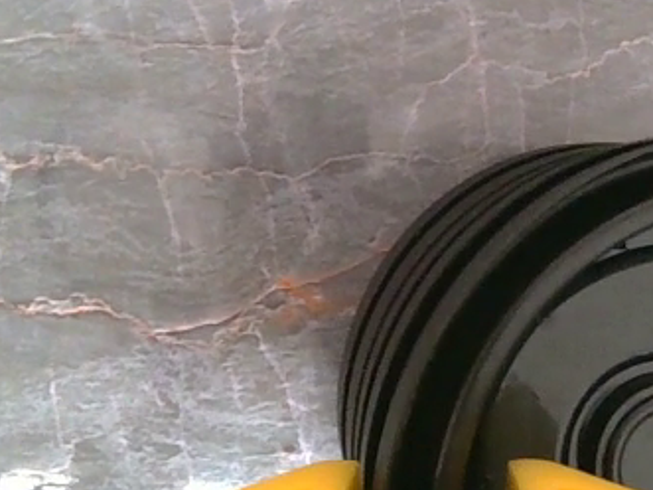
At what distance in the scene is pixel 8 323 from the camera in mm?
149

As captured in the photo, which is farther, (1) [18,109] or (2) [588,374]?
(1) [18,109]

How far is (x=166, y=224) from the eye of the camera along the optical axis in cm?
14.9

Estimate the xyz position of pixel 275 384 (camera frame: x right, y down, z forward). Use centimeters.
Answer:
(-0.9, 2.7, 15.3)

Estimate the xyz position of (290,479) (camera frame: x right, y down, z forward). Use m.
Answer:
(-0.004, 0.025, 0.086)

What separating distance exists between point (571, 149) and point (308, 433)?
75mm

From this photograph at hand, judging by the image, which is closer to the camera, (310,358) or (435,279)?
(435,279)

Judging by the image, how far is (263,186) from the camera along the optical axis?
148mm

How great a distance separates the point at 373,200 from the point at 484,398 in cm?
7.2

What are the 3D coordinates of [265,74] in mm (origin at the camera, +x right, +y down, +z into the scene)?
(-11, -32, 146)

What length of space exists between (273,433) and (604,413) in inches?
2.79

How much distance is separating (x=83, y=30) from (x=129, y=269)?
4.4 cm

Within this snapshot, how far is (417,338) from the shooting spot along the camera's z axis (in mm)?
92

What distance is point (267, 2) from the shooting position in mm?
145

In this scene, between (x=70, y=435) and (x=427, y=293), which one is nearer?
(x=427, y=293)

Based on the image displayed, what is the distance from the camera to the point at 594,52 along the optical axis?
148mm

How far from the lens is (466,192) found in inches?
5.34

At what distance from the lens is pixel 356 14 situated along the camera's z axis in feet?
0.478

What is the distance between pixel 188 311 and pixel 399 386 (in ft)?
0.235

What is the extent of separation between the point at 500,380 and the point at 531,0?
92 mm

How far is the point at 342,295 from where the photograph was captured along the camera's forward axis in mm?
151
